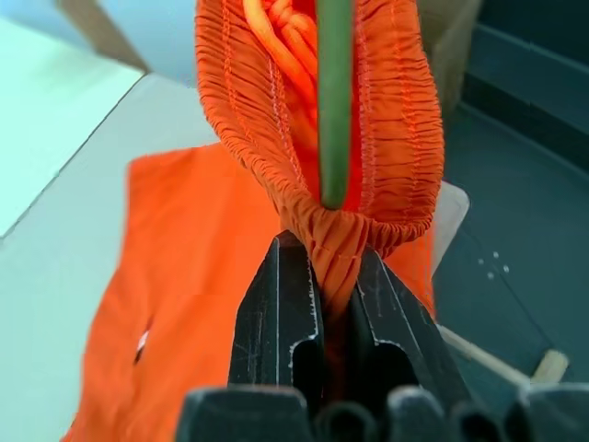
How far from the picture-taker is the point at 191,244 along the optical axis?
0.284m

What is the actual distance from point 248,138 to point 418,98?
0.059 meters

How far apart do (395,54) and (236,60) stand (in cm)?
5.3

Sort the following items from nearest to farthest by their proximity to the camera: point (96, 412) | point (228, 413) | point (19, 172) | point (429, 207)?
point (228, 413)
point (429, 207)
point (96, 412)
point (19, 172)

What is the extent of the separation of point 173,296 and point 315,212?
0.227 metres

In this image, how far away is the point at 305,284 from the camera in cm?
6.4

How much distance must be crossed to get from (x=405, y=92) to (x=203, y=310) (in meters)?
0.198

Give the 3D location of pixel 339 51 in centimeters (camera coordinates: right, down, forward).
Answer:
(0.8, -2.9, 6.2)

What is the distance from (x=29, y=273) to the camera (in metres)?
0.354

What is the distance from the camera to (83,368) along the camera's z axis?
278mm

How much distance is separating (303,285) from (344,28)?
0.045 metres

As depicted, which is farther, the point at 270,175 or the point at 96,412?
the point at 96,412

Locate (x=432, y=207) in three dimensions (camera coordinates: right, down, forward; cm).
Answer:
(4.5, -0.4, 11.4)

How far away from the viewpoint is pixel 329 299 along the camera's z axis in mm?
66

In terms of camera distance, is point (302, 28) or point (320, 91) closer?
point (320, 91)

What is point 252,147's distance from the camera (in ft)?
0.328

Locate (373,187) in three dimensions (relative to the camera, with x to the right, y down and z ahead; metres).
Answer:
(0.027, -0.011, 0.116)

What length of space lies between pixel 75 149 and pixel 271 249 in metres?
0.438

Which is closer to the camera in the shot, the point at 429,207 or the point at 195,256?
the point at 429,207

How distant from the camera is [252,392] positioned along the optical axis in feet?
0.166

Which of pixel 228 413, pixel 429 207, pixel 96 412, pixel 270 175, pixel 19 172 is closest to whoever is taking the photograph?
pixel 228 413

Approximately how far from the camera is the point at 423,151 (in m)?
0.117

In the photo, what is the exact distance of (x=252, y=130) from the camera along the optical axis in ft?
0.356
